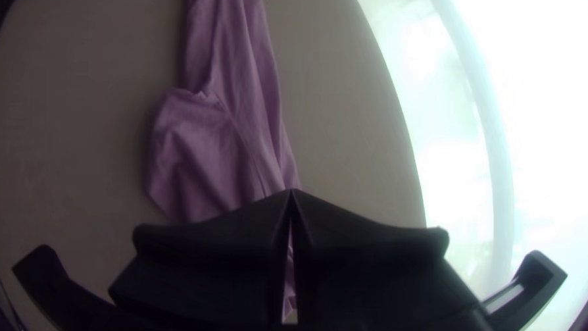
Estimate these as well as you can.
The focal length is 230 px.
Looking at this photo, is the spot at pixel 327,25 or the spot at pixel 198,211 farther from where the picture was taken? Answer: the spot at pixel 327,25
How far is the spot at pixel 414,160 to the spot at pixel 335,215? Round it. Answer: 43 centimetres
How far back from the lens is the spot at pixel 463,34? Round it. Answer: 37 centimetres
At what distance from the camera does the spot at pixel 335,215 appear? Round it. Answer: 6 centimetres
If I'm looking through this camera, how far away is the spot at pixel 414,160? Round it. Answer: 42 centimetres
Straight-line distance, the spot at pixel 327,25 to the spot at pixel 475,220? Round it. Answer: 59 centimetres
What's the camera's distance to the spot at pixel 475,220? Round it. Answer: 44 centimetres
